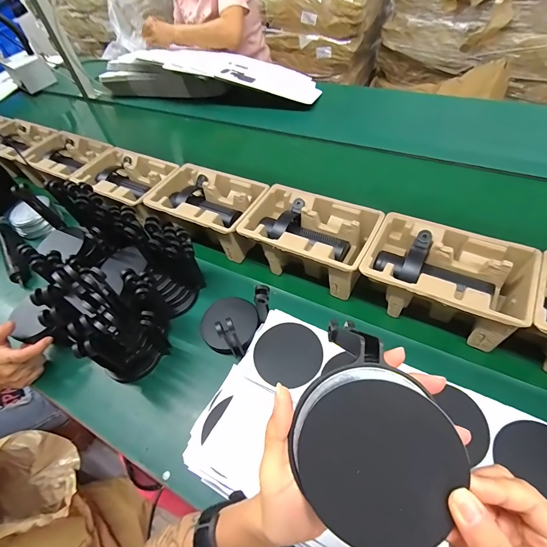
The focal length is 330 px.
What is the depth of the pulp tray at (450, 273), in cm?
52.4
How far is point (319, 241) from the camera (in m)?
0.56
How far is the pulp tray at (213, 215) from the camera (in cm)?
70.0
